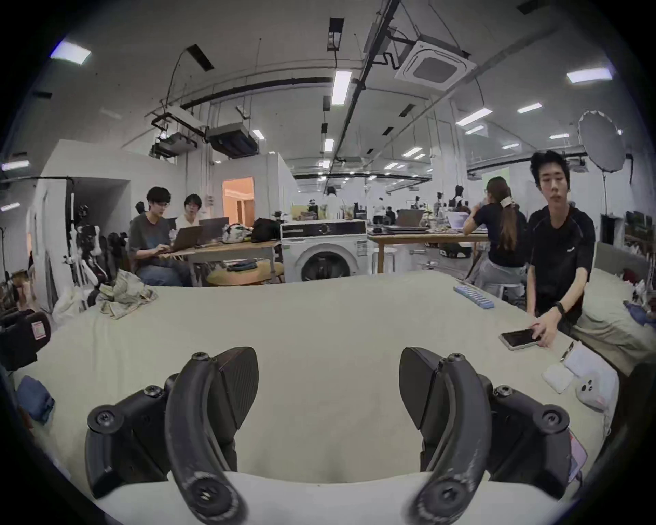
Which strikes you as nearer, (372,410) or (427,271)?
(372,410)

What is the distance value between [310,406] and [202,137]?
659.1 cm

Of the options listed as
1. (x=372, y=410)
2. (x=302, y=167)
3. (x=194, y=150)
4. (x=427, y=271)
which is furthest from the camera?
(x=302, y=167)

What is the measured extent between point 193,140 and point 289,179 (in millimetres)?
3756

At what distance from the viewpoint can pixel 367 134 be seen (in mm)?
7062

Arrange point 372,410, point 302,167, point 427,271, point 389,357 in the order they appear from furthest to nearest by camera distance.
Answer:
point 302,167 > point 427,271 > point 389,357 > point 372,410

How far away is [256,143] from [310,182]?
283.9 cm

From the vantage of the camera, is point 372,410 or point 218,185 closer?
point 372,410

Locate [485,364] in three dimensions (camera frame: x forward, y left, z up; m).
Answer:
(0.296, -0.348, -0.224)

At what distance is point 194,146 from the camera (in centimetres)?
413.7

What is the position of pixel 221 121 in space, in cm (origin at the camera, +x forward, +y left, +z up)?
(449.6, 338.2, 449.3)

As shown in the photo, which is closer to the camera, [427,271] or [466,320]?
[466,320]

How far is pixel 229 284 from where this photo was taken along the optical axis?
1.388 m

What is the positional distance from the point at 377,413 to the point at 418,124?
7.944 m

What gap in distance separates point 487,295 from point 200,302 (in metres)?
1.221

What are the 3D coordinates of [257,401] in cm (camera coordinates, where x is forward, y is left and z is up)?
(27.5, 12.6, -24.8)

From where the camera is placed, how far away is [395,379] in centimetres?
32.1

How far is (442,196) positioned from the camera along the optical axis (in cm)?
445.9

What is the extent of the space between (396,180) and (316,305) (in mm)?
8020

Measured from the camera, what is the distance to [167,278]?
117.7cm

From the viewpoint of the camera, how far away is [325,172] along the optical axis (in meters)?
7.520

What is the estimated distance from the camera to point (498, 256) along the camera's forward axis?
37.92 inches

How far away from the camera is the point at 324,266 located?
1.388m
